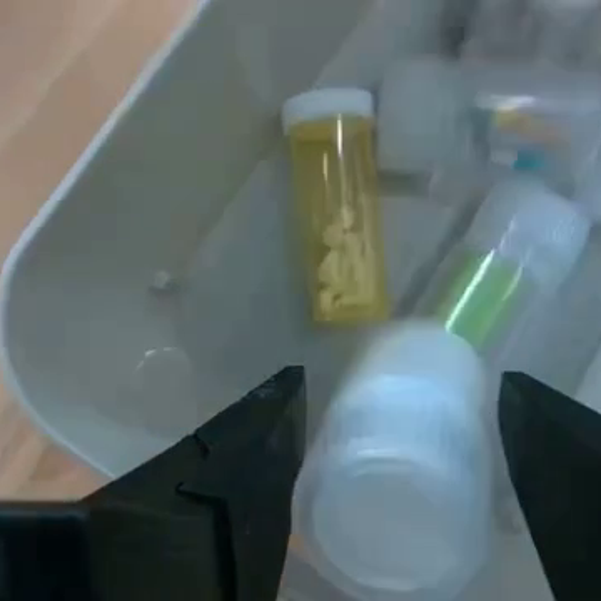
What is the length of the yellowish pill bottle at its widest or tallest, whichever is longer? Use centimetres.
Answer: 7.0
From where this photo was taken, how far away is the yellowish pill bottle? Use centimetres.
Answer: 16.0
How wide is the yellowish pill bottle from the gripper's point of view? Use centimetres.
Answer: 2.4
